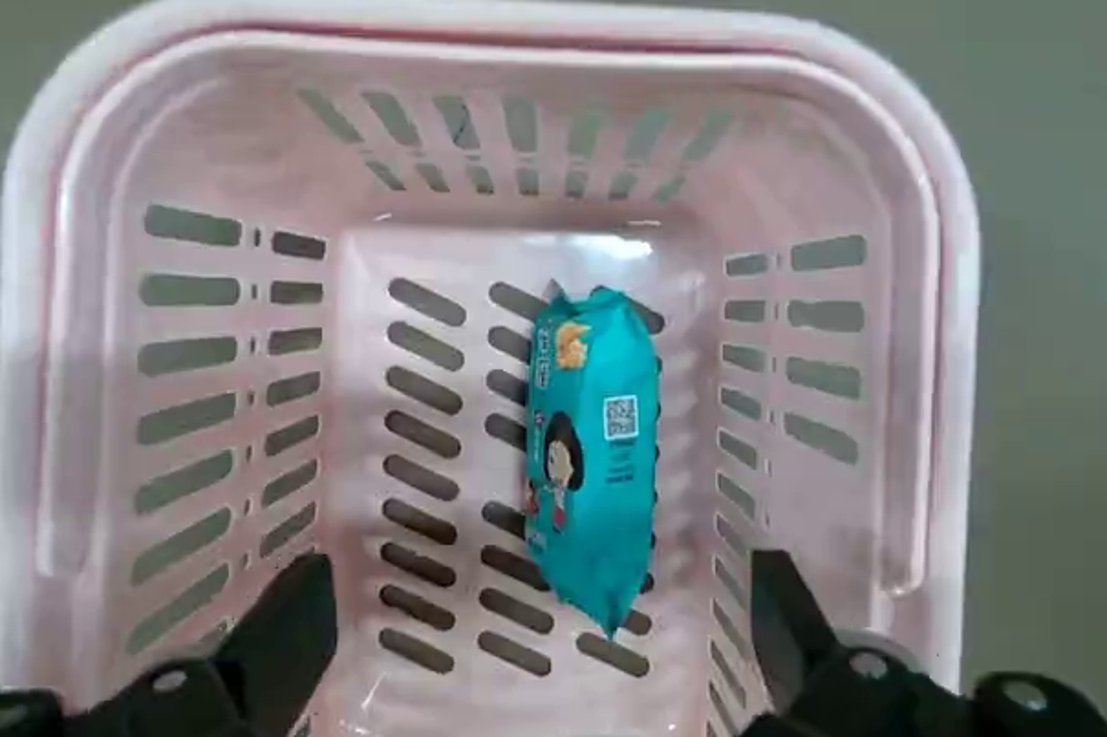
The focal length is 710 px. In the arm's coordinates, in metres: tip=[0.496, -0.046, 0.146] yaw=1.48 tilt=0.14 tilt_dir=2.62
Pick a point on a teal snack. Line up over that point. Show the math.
Teal snack: pixel (590, 452)
Spot straight below the gripper: (550, 460)
Error right in the picture ≈ 0.015 m
Error up in the picture ≈ 0.005 m
Picture right, in the arm's axes = (cos(yaw), sin(yaw)) = (cos(1.48), sin(1.48)) = (0.091, 0.996)
Picture up, in the arm's axes = (-sin(yaw), cos(yaw)) = (-0.996, 0.091)
Move = error right × picture right + error up × picture up = 0.015 × (0.091, 0.996) + 0.005 × (-0.996, 0.091) = (-0.004, 0.015) m
New position = tip + move = (0.496, -0.046) + (-0.004, 0.015) = (0.492, -0.031) m
Length of the move = √((-0.004)² + 0.015²) = 0.016 m
Lined up before moving (within 0.02 m)? 0.016 < 0.02, so yes
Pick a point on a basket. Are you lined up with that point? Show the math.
Basket: pixel (496, 21)
Spot straight below the gripper: (550, 460)
Error right in the picture ≈ -0.009 m
Error up in the picture ≈ 0.112 m
Picture right, in the arm's axes = (cos(yaw), sin(yaw)) = (cos(1.48), sin(1.48)) = (0.091, 0.996)
Picture up, in the arm's axes = (-sin(yaw), cos(yaw)) = (-0.996, 0.091)
Move = error right × picture right + error up × picture up = -0.009 × (0.091, 0.996) + 0.112 × (-0.996, 0.091) = (-0.112, 0.001) m
New position = tip + move = (0.496, -0.046) + (-0.112, 0.001) = (0.384, -0.045) m
Length of the move = √((-0.112)² + 0.001²) = 0.112 m
Lined up (within 0.02 m)? 0.112 ≥ 0.02, so no
